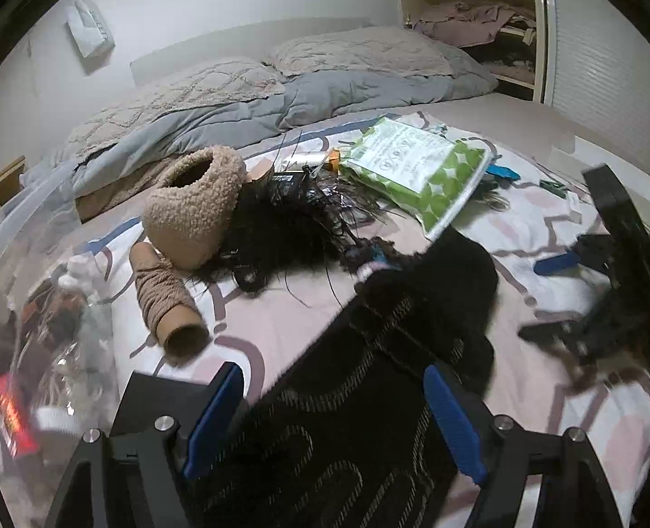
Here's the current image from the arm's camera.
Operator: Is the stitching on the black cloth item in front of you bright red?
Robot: No, the stitching on the black cloth item is pale grey or white.
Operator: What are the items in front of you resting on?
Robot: They are on a bed, on top of a patterned cloth.
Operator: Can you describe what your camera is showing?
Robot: A bed covered with a patterned sheet holds a jumble of items, including a fleecy tan object, a packet, a cord-wrapped tube, dark stringy material and a black cloth item with pale stitching, with black and blue gripper parts at the edges.
Operator: How far is the pink-and-white patterned bedsheet at (279,326) from me, looking through this camera? No need to be exact. Write numbers in words.
Robot: twenty-three centimetres
